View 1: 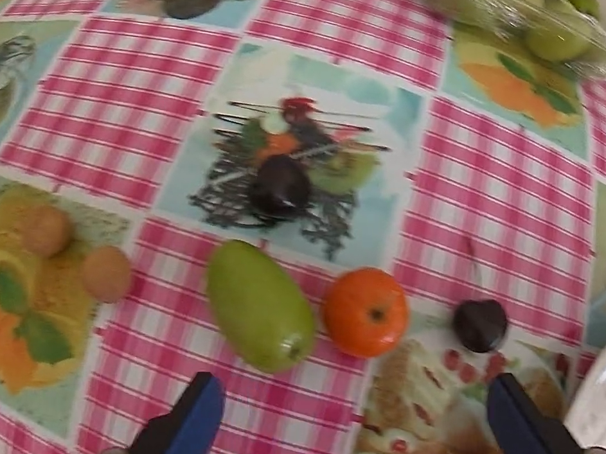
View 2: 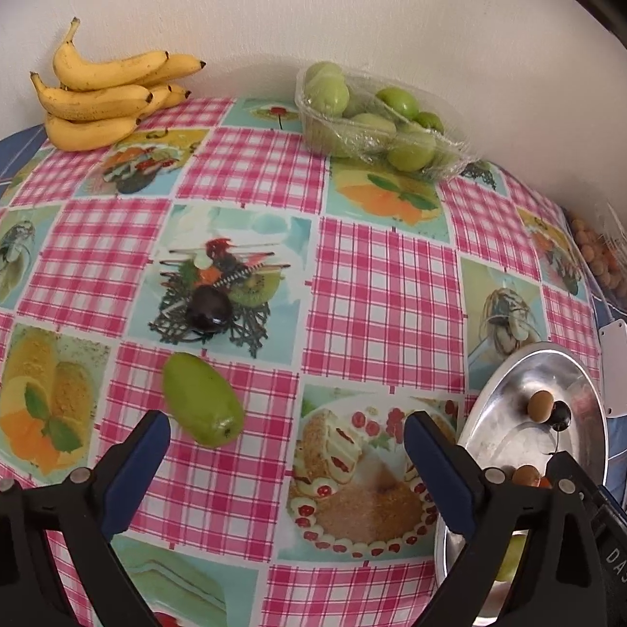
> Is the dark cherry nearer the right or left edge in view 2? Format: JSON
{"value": "left"}
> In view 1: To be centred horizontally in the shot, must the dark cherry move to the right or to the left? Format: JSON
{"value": "left"}
